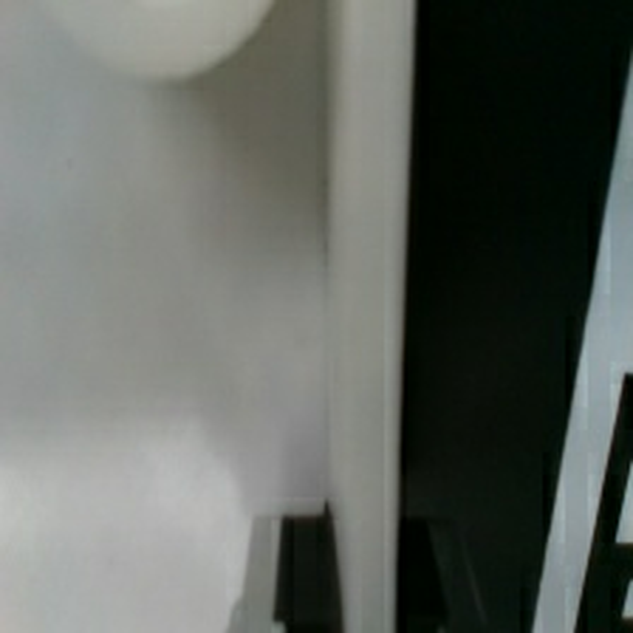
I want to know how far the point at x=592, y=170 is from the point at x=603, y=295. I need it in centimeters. That's roughly 1.5 cm.
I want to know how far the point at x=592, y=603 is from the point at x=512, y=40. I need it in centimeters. That's roughly 7.8 cm.
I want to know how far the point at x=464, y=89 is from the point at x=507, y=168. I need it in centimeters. That's roughly 1.2 cm.
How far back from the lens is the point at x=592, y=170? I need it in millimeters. Its depth is about 86 mm.
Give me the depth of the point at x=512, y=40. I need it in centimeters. It's 8.0 cm away.
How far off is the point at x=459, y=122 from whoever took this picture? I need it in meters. I'd say 0.082 m.
